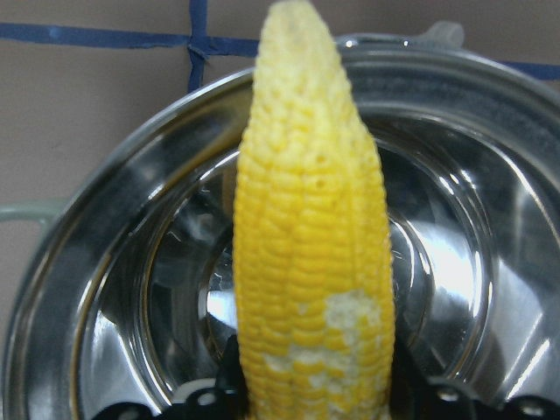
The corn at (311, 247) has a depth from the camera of 0.103 m.
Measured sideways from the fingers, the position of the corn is 0.005 m left.
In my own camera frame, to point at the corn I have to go up.
